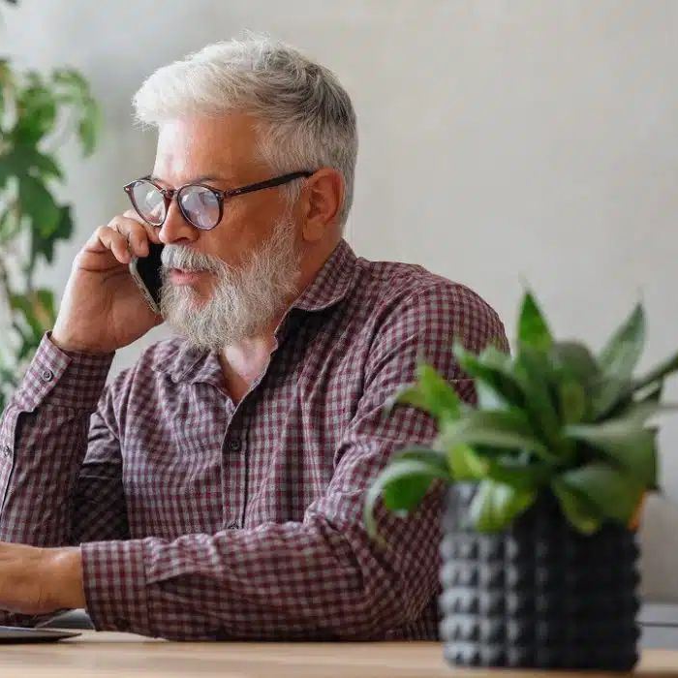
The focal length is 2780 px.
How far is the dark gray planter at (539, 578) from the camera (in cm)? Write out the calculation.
Edge pixels: (439, 578), (641, 578)
Physical span ≈ 14.4 cm
Apparent span = 641 - 439 = 202 px
Depth = focal length · physical span / apparent span = 2780 · 14.4 / 202 = 198.2 cm
